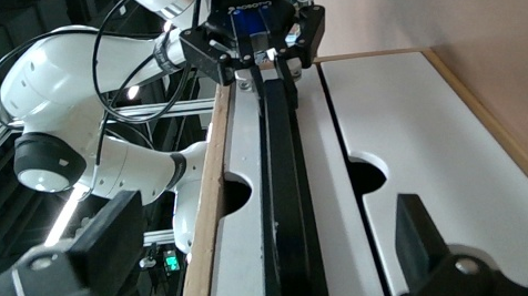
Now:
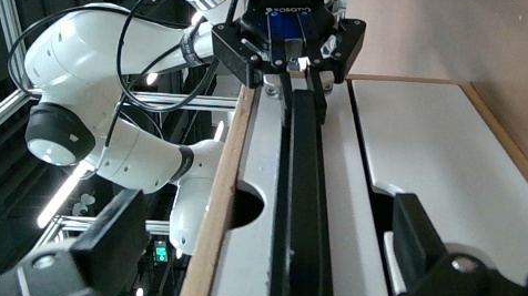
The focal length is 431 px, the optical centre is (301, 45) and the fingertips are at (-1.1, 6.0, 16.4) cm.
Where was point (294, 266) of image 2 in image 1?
[280, 235]
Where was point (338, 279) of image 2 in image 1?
[325, 243]
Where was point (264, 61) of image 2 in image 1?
[233, 58]
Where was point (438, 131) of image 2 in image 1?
[405, 97]
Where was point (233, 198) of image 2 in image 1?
[222, 189]
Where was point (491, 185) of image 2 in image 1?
[457, 140]
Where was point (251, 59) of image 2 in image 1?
[220, 58]
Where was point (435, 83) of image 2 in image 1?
[398, 53]
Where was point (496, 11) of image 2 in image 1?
out of view
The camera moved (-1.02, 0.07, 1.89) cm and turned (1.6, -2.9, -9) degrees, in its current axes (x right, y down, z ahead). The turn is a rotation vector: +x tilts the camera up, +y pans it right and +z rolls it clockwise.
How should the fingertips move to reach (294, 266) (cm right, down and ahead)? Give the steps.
Same point in image 1: (280, 235)
Lens distortion: small
Corrected for the turn = (280, 235) rotated by (-1.6, 2.9, 9) degrees = (271, 245)
Disparity in x = 271 - 294 = -23 px
Pixels from centre = 271 - 301 = -30 px
Depth = (focal length * move right - pixels from centre * move ahead) / disparity = (431 * (-1.02) - (-30) * 1.89) / (-23) = (-439.62 - (-56.7)) / (-23) = -382.92 / (-23) = 16.6 cm
Right of the camera = (x - centre x) * depth / focal length = (294 - 301) * 16.6 / 431 = -0.3 cm
Down from the camera = (y - centre y) * depth / focal length = (266 - 45) * 16.6 / 431 = 8.5 cm
From the fingertips = (right, down, depth) - fingertips = (-0.3, 8.5, 16.6) - (-1.1, 6.0, 16.4) = (0.8, 2.5, 0.2) cm
Between the fingers? no
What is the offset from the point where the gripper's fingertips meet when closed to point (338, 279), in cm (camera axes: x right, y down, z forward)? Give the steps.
Same point in image 1: (325, 243)
Lens distortion: small
Corrected for the turn = (325, 243) rotated by (-1.6, 2.9, 9) degrees = (315, 261)
Disparity in x = 315 - 338 = -23 px
Pixels from centre = 315 - 301 = 14 px
Depth = (focal length * move right - pixels from centre * move ahead) / disparity = (431 * (-1.02) - 14 * 1.89) / (-23) = (-439.62 - 26.46) / (-23) = -466.08 / (-23) = 20.3 cm
Right of the camera ≈ 1.8 cm
Down from the camera ≈ 11.2 cm
From the fingertips = (right, down, depth) - fingertips = (1.8, 11.2, 20.3) - (-1.1, 6.0, 16.4) = (2.9, 5.2, 3.9) cm
Between the fingers? no
